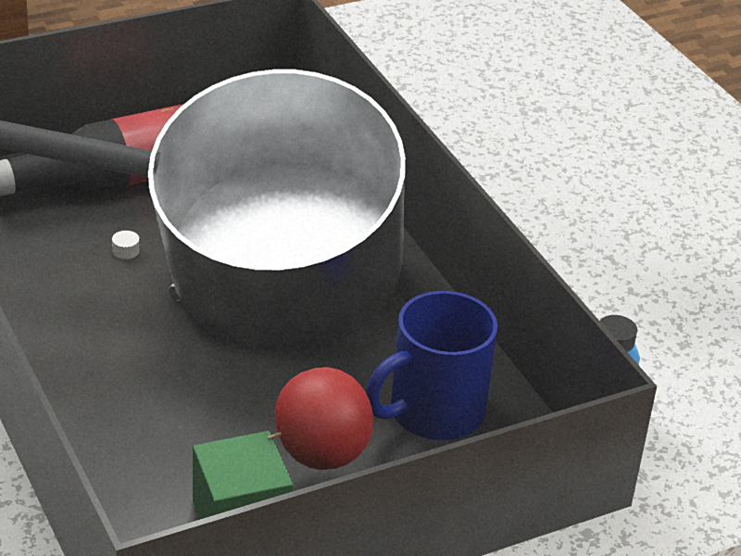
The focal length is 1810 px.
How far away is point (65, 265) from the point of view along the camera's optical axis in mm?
1518

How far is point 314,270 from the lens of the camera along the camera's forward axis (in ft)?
4.454

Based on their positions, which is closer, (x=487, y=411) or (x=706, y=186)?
(x=487, y=411)

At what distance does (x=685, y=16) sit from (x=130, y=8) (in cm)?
107.6

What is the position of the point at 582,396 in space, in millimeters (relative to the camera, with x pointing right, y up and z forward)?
(160, -89, 1363)

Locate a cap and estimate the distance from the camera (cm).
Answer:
(125, 245), 152.4 cm

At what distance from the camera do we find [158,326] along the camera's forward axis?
146.4cm

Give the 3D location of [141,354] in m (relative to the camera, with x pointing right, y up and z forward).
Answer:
(-0.182, -0.061, 1.436)

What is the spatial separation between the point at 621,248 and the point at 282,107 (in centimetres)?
33.0

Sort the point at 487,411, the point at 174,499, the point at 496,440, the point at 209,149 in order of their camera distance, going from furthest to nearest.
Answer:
1. the point at 209,149
2. the point at 487,411
3. the point at 174,499
4. the point at 496,440

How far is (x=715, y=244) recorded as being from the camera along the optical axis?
1604 mm

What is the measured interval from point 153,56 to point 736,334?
57.8 centimetres

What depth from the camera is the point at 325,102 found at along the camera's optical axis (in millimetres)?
1480

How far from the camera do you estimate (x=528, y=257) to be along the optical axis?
1.389 m

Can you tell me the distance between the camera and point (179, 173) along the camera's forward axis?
1.481 m

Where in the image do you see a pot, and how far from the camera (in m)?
(267, 204), 1.525 m

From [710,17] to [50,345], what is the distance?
92.54 inches

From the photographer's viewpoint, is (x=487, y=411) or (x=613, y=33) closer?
(x=487, y=411)

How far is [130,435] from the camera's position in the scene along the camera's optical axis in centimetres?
136.4
